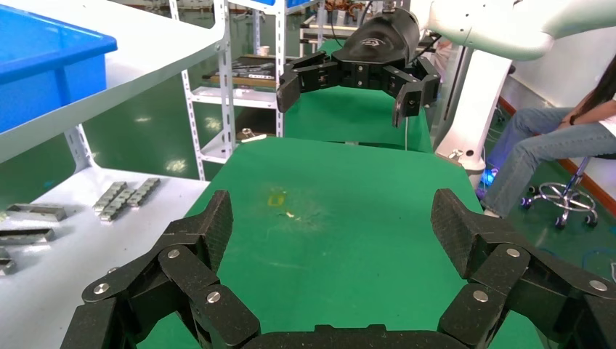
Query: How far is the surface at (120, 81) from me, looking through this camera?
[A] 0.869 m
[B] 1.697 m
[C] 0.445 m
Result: [C]
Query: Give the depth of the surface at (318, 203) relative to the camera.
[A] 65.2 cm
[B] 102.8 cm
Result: [A]
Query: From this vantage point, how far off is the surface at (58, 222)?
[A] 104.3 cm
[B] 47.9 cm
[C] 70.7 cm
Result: [C]
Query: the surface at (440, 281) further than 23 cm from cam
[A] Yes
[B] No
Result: [A]
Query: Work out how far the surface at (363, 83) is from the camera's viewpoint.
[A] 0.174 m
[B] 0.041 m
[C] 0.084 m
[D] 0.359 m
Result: [D]
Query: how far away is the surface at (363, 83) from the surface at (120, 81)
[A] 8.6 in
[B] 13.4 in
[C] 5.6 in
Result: [B]
